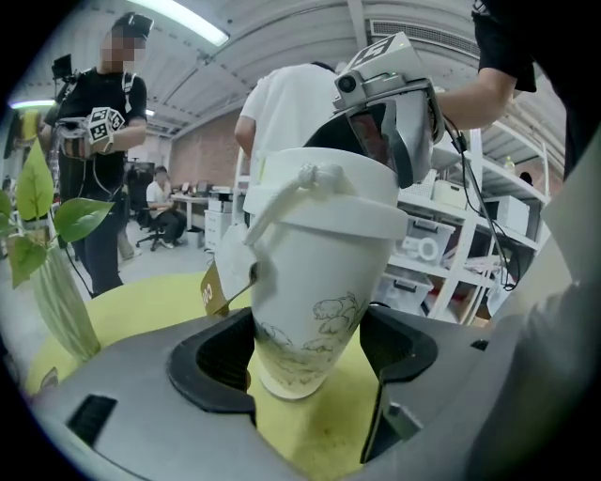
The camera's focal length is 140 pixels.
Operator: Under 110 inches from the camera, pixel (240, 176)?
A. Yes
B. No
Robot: A
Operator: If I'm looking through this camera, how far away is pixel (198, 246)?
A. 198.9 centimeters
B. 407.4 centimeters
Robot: A
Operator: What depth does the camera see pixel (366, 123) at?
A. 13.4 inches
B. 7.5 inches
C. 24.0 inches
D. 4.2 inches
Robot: D
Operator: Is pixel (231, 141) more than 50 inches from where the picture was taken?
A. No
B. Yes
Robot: B
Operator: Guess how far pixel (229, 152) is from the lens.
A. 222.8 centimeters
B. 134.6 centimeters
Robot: A
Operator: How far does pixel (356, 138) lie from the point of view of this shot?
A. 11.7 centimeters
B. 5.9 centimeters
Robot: A
